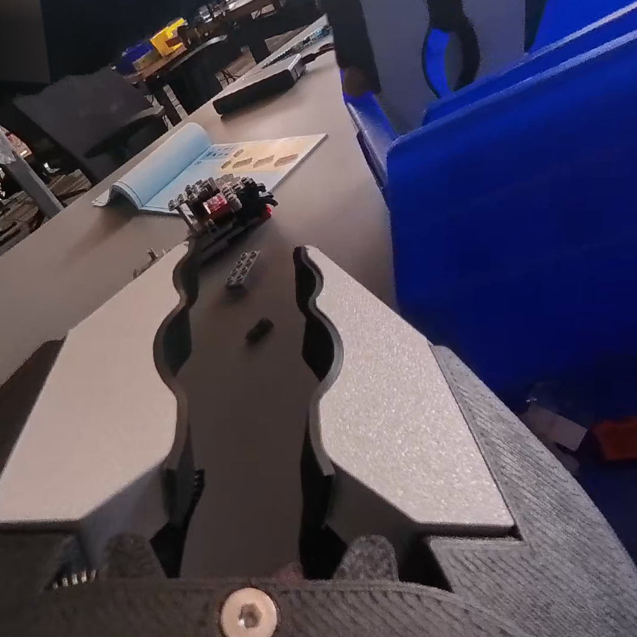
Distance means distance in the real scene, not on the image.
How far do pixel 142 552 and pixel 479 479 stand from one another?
0.160 ft

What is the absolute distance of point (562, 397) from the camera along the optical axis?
172 mm

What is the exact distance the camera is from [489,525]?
70 mm

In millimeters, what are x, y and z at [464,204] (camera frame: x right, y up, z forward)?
(40, 33, 142)

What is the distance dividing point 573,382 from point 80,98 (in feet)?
4.889

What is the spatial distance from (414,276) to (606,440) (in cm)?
7.3

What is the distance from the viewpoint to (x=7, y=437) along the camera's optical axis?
2.72 inches

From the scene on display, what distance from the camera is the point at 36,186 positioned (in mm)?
1712

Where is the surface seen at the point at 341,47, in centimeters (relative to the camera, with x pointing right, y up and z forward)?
(0.9, 11.7, 20.2)

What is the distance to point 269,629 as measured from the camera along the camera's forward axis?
0.172ft

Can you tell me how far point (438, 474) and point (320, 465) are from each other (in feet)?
0.058

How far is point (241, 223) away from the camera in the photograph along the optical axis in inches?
14.07

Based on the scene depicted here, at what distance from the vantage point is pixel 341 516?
7.4 centimetres

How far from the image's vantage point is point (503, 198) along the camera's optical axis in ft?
0.463

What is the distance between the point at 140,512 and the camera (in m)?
0.067

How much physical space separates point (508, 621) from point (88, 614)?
0.047 m

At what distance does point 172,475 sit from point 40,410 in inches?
1.02

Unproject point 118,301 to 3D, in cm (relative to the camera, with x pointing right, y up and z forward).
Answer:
(-4.5, 0.4, 10.1)
